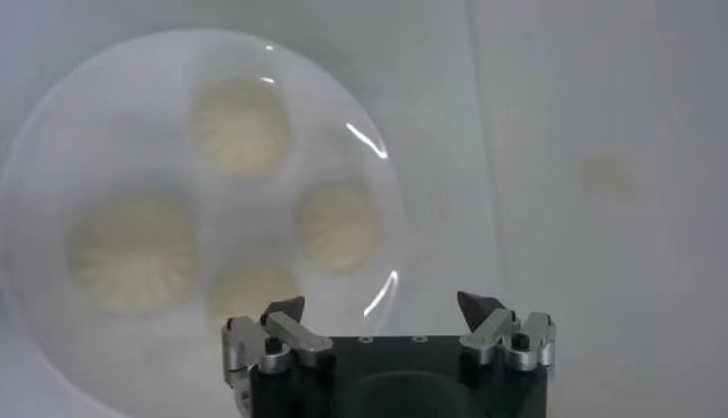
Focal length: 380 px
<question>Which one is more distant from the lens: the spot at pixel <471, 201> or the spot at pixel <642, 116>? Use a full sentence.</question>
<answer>As for the spot at pixel <471, 201> and the spot at pixel <642, 116>, the farther away is the spot at pixel <471, 201>.</answer>
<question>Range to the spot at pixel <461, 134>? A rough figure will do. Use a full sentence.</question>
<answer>Seen from the camera, the spot at pixel <461, 134> lies at a depth of 496 millimeters.</answer>
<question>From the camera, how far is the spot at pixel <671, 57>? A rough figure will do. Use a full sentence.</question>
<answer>The z-distance from the camera to the spot at pixel <671, 57> is 362 millimeters.</answer>
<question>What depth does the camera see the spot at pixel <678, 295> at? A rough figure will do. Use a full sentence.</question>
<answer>In this image, the depth of the spot at pixel <678, 295> is roughly 366 millimeters.</answer>
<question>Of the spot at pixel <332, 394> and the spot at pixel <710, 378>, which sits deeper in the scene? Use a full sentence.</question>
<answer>Of the spot at pixel <332, 394> and the spot at pixel <710, 378>, the one with the larger depth is the spot at pixel <710, 378>.</answer>
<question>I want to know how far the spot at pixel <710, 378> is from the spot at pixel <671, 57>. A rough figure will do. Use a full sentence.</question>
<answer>A straight line from the spot at pixel <710, 378> to the spot at pixel <671, 57> would be 310 millimeters long.</answer>
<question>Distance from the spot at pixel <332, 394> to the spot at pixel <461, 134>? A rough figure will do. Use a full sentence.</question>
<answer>The straight-line distance between the spot at pixel <461, 134> and the spot at pixel <332, 394> is 426 millimeters.</answer>
